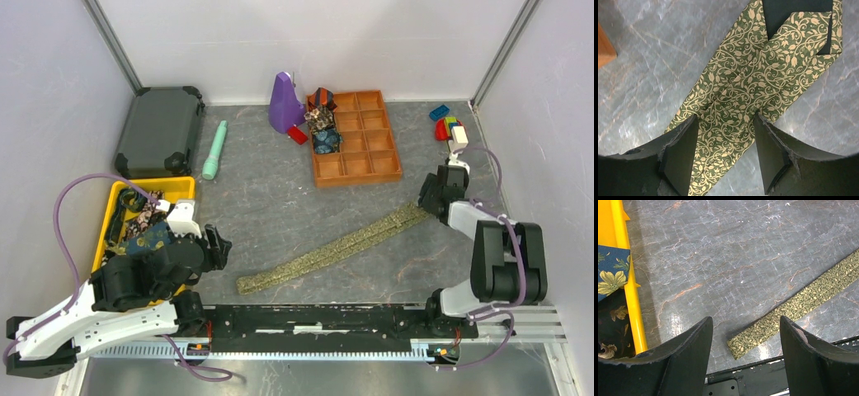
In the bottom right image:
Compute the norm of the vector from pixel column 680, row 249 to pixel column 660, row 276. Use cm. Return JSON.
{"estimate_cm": 6.6}
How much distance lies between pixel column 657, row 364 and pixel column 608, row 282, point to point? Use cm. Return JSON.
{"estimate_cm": 24.5}
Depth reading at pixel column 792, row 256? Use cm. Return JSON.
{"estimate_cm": 38.0}
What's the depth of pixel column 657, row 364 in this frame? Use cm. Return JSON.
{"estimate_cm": 6.0}
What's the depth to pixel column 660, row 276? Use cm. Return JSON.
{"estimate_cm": 33.9}
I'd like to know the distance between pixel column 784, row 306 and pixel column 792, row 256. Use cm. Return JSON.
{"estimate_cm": 11.6}
